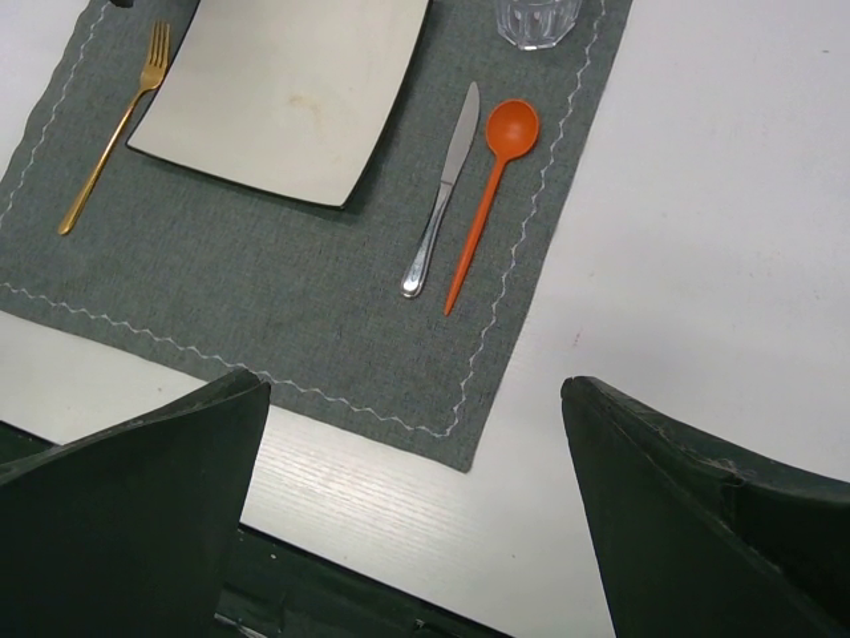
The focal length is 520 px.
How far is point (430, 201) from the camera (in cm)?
41.4
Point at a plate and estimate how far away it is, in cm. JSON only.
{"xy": [275, 96], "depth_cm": 44.5}
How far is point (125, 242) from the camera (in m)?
0.450
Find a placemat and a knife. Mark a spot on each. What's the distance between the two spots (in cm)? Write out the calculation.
Placemat: at (190, 271), depth ≈ 43.6 cm
Knife: at (468, 122), depth ≈ 42.0 cm
Difference in the image plane ≈ 26.0 cm
Depth difference = 43.6 - 42.0 = 1.6 cm
Total distance = √(difference in the image plane² + depth difference²) = √(26.0² + 1.6²) = 26.0 cm
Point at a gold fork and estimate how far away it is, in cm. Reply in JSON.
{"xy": [157, 52], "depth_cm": 47.6}
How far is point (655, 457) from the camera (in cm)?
9.1
